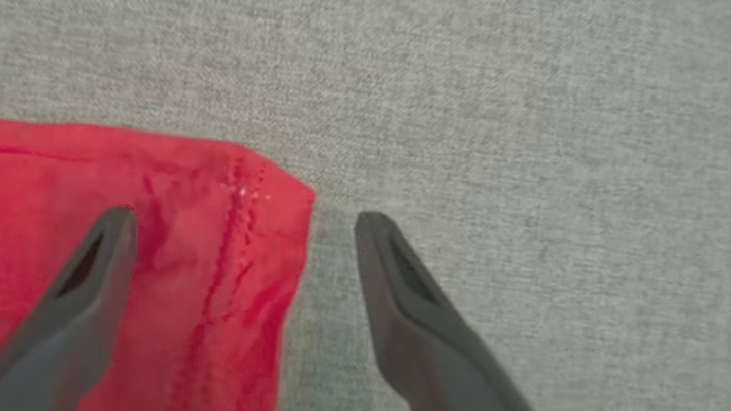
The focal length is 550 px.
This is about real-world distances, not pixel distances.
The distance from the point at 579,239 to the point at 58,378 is 0.122 m.
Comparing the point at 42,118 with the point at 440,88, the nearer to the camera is the point at 42,118.
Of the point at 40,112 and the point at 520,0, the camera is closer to the point at 40,112.
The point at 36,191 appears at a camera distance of 0.099 m.
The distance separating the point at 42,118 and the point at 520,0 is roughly 0.114 m.
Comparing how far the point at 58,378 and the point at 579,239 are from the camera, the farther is the point at 579,239.
